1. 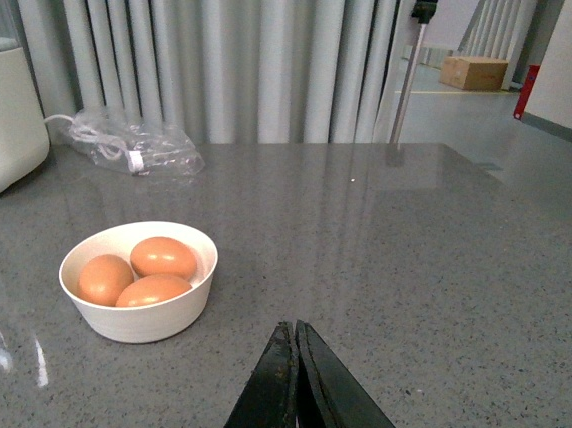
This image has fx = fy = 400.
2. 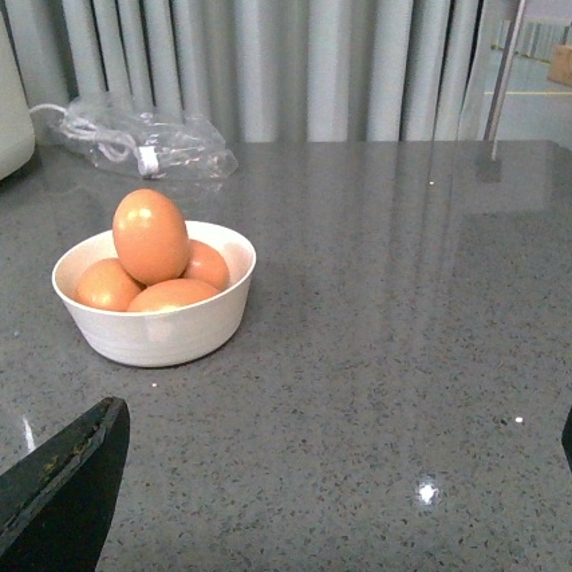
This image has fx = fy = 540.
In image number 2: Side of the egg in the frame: left.
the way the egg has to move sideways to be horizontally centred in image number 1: right.
